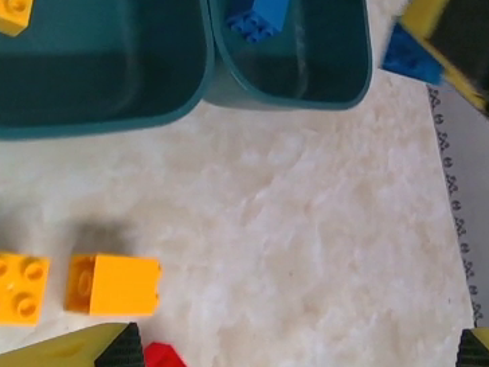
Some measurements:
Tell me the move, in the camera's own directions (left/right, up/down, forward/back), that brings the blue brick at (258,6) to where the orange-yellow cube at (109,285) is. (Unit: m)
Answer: left by 0.072, down by 0.179, back by 0.107
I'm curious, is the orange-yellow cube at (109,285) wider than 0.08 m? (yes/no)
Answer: no
